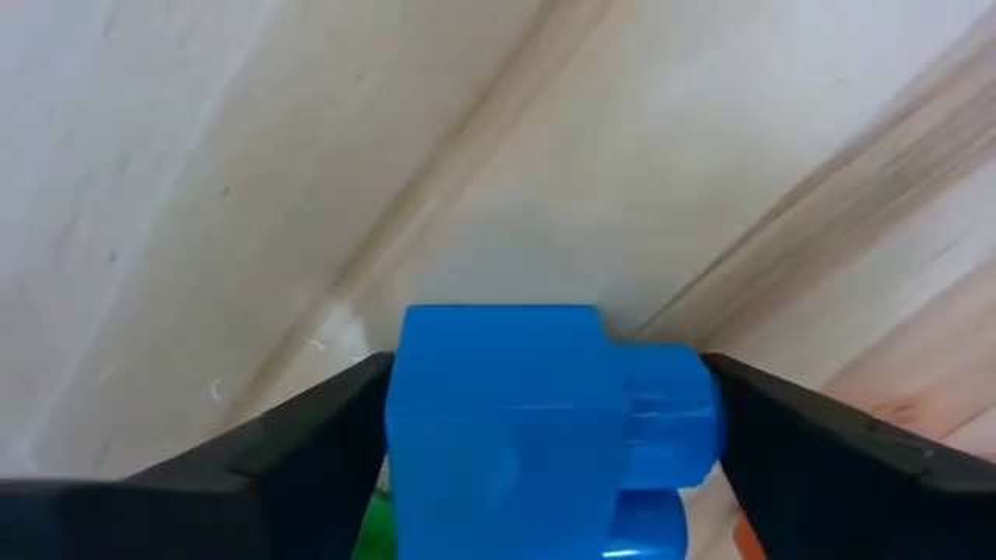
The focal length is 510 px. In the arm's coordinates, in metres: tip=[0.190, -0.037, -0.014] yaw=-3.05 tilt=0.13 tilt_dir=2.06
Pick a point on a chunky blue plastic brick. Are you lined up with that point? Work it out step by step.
Chunky blue plastic brick: at (522, 428)
Spot straight below the gripper: (549, 372)
Gap right in the picture: about -0.009 m
Gap up in the picture: about 0.013 m (measured parallel to the ground, though from here the point appears below the landing spot)
Picture right, in the arm's axes = (cos(yaw), sin(yaw)) = (cos(-3.05), sin(-3.05)) = (-0.996, -0.091)
Picture up, in the arm's axes = (-sin(yaw), cos(yaw)) = (0.091, -0.996)
Move = gap right * picture right + gap up * picture up = -0.009 * (-0.996, -0.091) + 0.013 * (0.091, -0.996) = (0.010, -0.012) m
New position = tip + move = (0.190, -0.037) + (0.010, -0.012) = (0.200, -0.049) m
Distance to move = sqrt(0.010^2 + (-0.012)^2) = 0.016 m
Lined up (within 0.02 m)? 0.016 < 0.02, so yes
